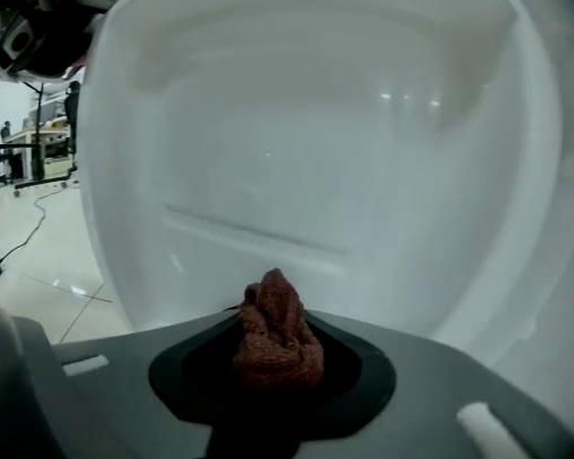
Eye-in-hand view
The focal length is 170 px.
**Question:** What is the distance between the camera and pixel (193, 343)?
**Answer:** 0.055 metres

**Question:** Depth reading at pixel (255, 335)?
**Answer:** 0.074 metres

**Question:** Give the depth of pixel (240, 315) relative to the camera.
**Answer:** 0.084 metres

